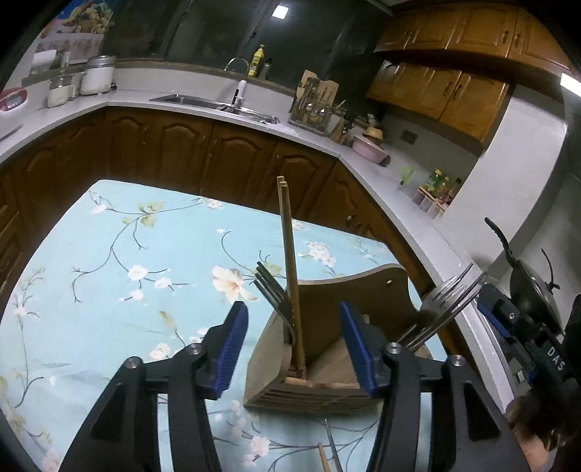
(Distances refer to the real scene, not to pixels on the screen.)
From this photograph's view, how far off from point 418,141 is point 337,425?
67.36 inches

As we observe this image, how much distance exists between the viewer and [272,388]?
0.13 m

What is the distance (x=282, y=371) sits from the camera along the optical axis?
4.55 inches

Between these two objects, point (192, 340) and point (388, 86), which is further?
point (388, 86)

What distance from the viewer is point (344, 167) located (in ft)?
3.74

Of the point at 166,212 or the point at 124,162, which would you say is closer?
the point at 166,212

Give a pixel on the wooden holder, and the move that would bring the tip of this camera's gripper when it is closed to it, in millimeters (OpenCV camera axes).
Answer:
[327, 312], offset (28, 18, 48)

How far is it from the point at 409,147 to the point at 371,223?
1.00 meters

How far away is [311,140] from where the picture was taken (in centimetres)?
117.3

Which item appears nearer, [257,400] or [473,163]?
[257,400]

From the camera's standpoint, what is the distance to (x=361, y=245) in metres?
0.54

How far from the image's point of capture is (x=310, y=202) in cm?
138.3

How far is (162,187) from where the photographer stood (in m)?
1.11

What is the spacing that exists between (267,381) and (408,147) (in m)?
1.76

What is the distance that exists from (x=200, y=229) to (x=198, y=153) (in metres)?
0.90

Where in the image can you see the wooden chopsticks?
[289,261]

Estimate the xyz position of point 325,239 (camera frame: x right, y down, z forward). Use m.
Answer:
(0.070, -0.020, 0.491)

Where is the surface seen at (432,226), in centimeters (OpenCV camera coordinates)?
(61.2, -9.7, 85.2)

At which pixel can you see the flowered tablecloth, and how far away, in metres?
(120, 276), 0.230 metres

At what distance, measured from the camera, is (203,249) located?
13.02 inches

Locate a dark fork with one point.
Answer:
[272, 291]
